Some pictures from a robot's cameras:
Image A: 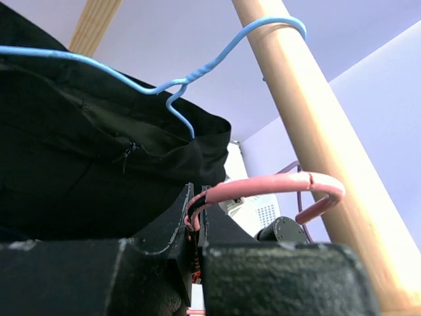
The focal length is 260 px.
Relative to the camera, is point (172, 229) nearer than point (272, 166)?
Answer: Yes
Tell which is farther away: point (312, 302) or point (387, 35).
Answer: Point (387, 35)
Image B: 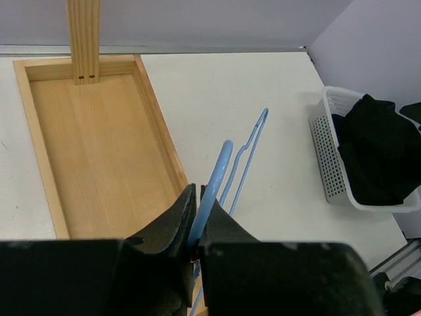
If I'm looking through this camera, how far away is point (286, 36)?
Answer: 84.2 cm
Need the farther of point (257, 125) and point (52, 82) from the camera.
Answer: Point (257, 125)
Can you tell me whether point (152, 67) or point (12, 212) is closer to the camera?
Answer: Point (12, 212)
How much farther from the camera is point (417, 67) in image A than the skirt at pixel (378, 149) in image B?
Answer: 14.3 cm
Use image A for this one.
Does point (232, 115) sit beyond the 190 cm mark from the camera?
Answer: No
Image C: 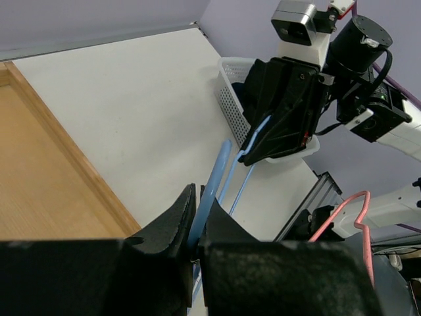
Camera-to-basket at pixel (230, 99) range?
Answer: 76.0 cm
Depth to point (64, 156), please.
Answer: 51.4 cm
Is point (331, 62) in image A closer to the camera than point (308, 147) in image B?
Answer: No
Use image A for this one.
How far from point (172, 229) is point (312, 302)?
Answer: 6.0 cm
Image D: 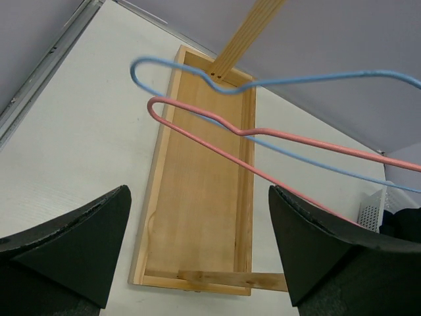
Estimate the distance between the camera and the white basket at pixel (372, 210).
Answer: 77.7 cm
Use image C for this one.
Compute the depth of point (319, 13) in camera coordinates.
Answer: 25.6 cm
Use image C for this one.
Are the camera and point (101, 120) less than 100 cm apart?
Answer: Yes
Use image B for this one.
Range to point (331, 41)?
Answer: 87.3 cm
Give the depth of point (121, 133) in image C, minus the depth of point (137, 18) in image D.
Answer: -9.2 cm
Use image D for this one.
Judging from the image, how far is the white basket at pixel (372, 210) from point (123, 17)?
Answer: 90.3 cm
